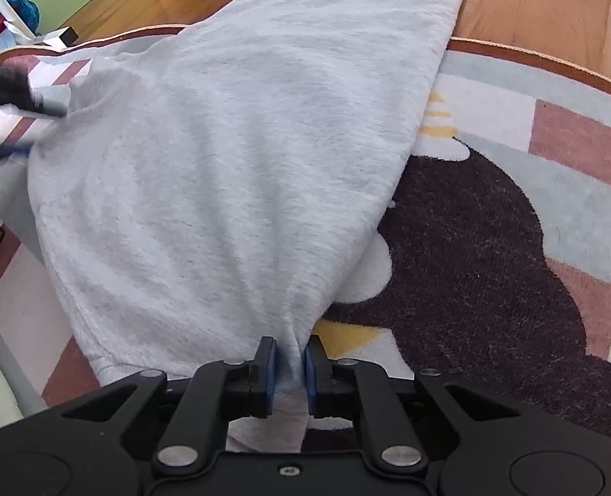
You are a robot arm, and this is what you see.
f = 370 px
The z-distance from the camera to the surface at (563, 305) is 145 millimetres.
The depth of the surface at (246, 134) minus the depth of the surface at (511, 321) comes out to 78 millimetres.
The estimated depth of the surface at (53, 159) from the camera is 288 millimetres.
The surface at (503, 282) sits 159 millimetres from the camera.
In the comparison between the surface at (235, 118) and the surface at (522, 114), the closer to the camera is the surface at (522, 114).
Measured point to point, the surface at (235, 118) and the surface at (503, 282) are 187 millimetres apart.
